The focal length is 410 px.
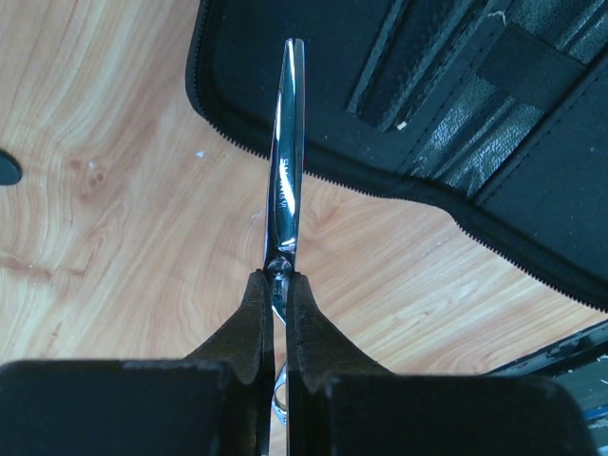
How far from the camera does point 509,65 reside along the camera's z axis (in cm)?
13.6

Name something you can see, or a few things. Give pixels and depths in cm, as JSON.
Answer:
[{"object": "case", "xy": [493, 123], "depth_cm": 15.0}, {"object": "blade", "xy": [286, 172], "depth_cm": 12.2}]

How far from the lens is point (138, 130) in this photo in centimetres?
16.8

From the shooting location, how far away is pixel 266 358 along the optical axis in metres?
0.075

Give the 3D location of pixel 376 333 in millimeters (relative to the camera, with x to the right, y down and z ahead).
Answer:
(45, 66, 257)

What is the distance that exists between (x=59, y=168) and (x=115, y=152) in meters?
0.031

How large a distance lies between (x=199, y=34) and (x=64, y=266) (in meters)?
0.162

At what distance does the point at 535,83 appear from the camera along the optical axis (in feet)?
0.457

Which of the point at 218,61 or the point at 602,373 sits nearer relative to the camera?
the point at 218,61

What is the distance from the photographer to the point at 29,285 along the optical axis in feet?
0.781

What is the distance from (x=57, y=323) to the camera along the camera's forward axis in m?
0.264

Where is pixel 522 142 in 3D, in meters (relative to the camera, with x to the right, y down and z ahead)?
(0.081, -0.031, 0.155)

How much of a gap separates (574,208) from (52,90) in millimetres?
215

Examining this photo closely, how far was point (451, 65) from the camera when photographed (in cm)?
13.7

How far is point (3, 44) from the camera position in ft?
0.477

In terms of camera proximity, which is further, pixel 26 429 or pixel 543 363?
pixel 543 363

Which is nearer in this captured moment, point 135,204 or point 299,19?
point 299,19

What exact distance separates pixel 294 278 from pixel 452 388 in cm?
9.8
